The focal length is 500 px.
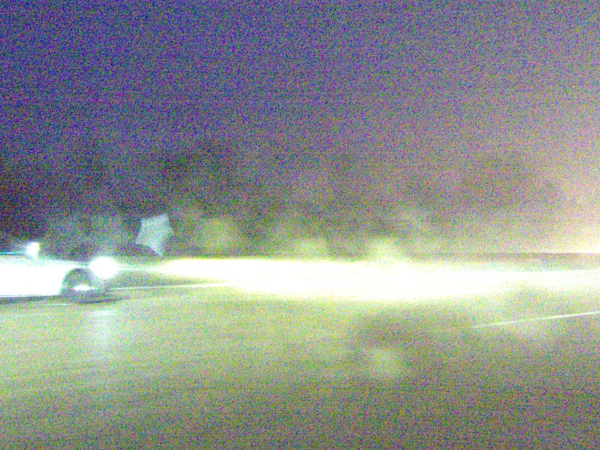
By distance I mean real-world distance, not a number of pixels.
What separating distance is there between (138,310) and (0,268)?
308cm

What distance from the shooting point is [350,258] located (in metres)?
18.7

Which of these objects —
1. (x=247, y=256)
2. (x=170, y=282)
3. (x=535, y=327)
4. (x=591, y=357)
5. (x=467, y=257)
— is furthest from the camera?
(x=467, y=257)

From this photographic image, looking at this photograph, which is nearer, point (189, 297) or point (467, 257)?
point (189, 297)

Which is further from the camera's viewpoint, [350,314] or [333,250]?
[333,250]

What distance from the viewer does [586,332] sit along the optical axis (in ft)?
27.4

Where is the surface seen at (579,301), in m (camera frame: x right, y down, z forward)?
(6.40, 1.70, 12.05)

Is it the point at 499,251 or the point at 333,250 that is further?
the point at 499,251

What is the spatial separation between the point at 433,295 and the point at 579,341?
16.1 ft

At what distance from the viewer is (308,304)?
1019 centimetres

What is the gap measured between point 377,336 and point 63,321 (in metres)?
4.91

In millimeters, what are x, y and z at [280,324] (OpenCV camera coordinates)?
(-325, 1549, 8063)

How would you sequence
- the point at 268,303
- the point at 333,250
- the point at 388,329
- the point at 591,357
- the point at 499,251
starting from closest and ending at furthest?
the point at 591,357 → the point at 388,329 → the point at 268,303 → the point at 333,250 → the point at 499,251

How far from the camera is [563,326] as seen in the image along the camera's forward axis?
28.4ft

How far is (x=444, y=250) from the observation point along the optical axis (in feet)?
71.1

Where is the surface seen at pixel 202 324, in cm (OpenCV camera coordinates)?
(-156, 153, 787)

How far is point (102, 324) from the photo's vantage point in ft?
25.0

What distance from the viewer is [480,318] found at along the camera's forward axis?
924 centimetres

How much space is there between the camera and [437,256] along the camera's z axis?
2136 centimetres

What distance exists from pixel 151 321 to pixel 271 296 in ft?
12.0

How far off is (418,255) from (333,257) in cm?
445

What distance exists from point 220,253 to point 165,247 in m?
2.95

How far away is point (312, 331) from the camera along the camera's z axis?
25.0ft
